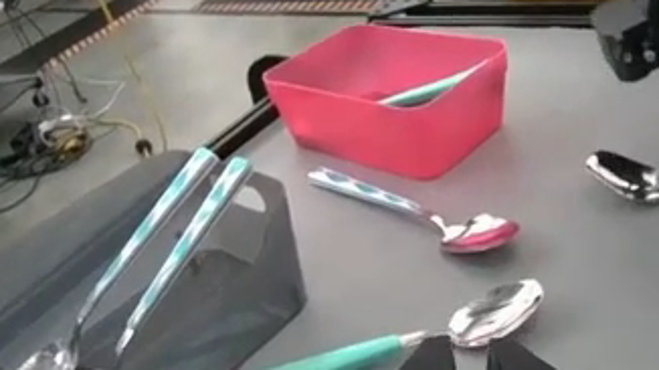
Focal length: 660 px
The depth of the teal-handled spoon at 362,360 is 0.355 m.
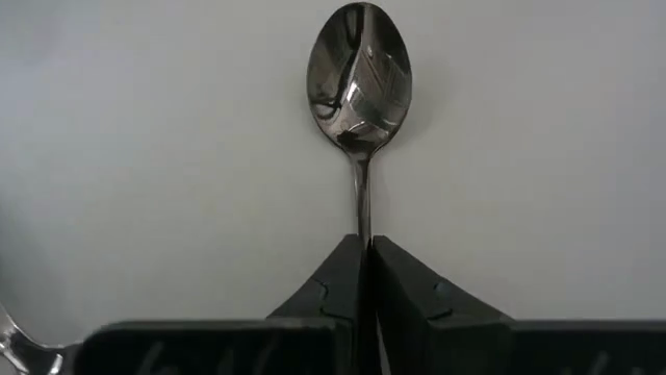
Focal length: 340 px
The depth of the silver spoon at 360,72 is 0.114 m.
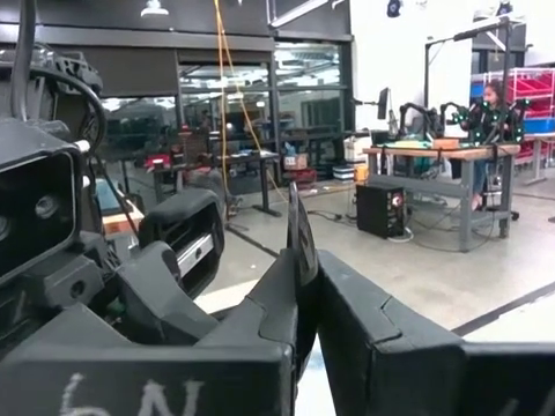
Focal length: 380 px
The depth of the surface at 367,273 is 2.871 m.
